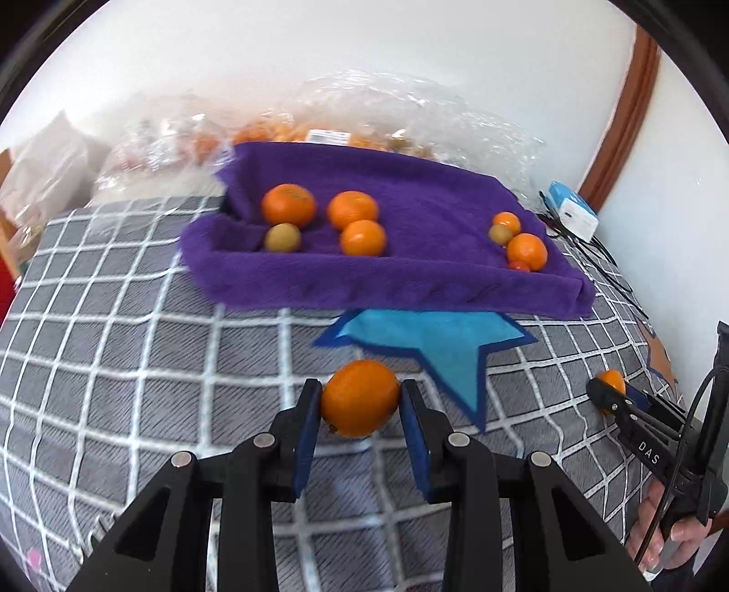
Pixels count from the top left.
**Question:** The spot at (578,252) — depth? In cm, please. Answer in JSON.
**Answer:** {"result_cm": 34.6}

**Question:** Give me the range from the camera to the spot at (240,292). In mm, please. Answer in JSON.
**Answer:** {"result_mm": 152}

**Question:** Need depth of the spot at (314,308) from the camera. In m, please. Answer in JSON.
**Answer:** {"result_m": 0.171}

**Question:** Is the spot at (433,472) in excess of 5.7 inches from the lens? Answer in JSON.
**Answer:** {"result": false}

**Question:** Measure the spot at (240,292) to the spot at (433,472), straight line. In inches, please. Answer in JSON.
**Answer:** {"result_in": 5.3}

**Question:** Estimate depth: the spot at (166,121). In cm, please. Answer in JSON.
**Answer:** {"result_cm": 20.9}

